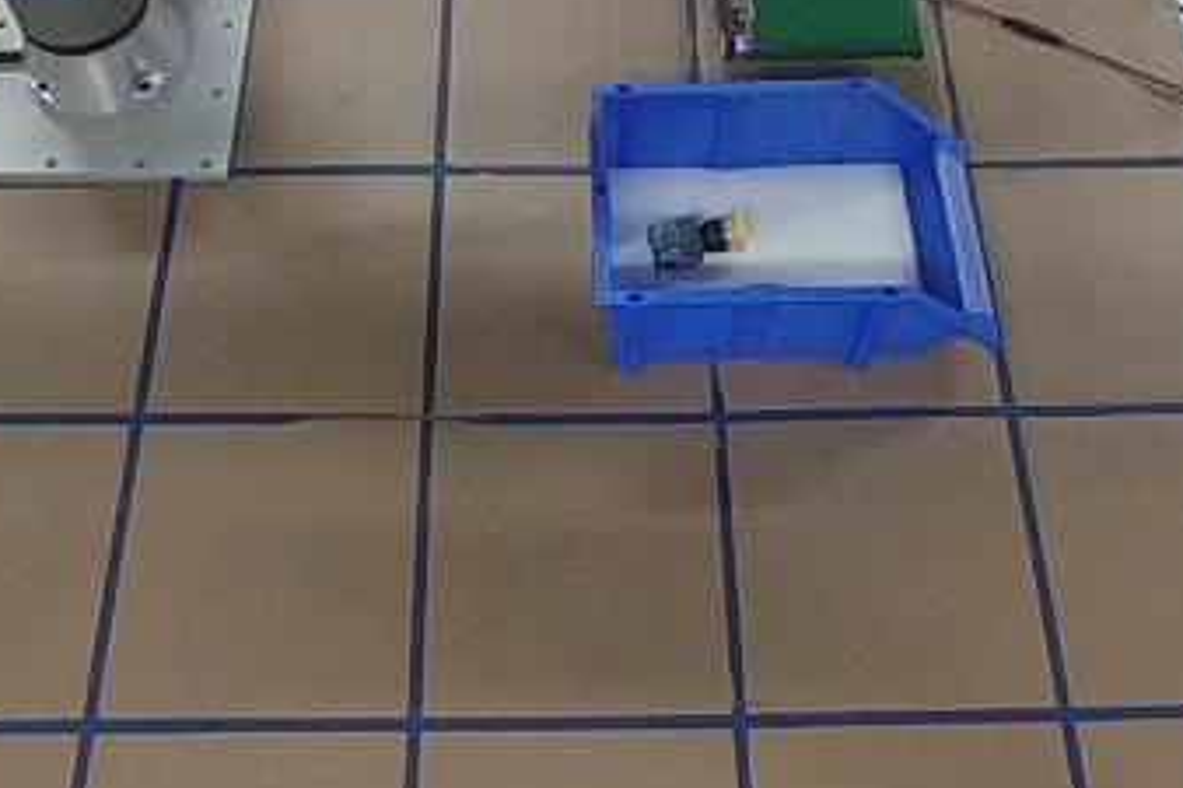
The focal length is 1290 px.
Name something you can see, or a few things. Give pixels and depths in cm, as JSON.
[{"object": "yellow mushroom push button", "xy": [677, 243], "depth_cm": 107.9}, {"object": "red black wire pair", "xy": [1023, 29], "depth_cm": 125.1}]
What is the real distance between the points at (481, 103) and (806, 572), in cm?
51.6
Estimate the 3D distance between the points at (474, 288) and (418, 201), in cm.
10.2
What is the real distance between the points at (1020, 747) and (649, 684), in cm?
26.9
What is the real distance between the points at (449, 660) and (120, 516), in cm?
28.9
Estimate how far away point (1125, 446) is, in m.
1.04
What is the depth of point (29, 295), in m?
1.12
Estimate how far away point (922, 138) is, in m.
1.11
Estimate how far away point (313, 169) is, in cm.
118.2
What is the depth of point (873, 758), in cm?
93.0
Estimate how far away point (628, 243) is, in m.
1.11
